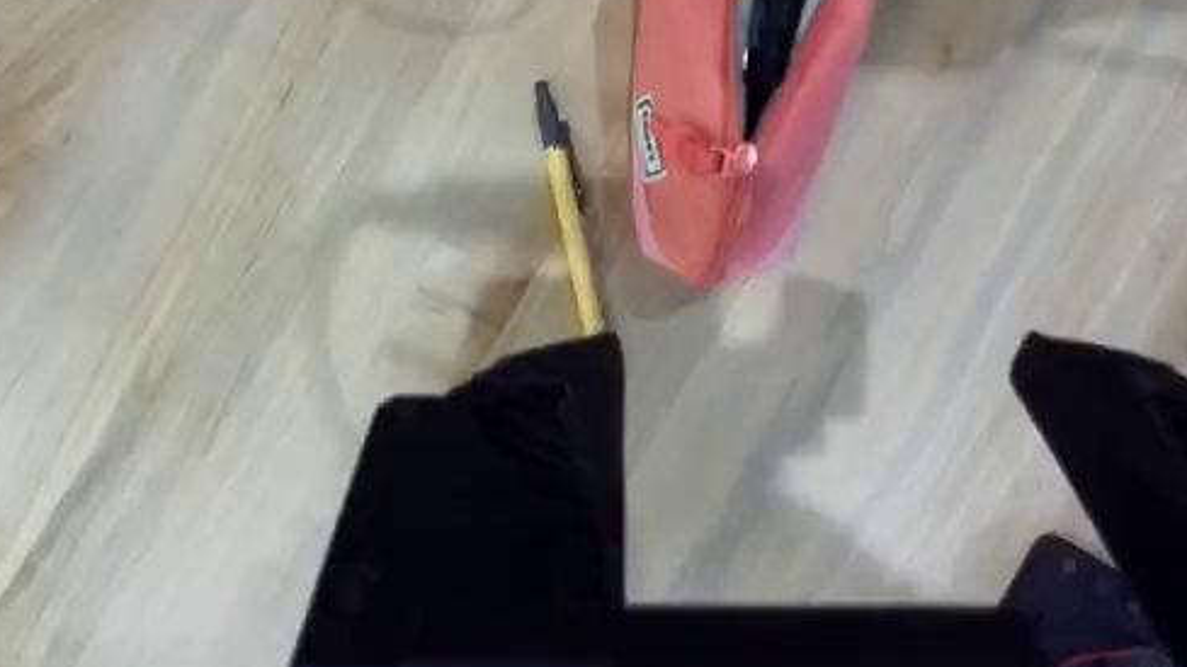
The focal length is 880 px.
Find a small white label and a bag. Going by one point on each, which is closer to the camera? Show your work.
Small white label: at (651, 149), depth ≈ 39.1 cm
Bag: at (714, 151), depth ≈ 34.8 cm
Compare the depths: 34.8 < 39.1
Closer to the camera: bag
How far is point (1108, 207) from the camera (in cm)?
45.1
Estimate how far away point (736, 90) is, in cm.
34.9
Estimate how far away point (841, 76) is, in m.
0.367
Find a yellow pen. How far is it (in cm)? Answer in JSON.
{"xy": [554, 127], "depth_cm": 42.4}
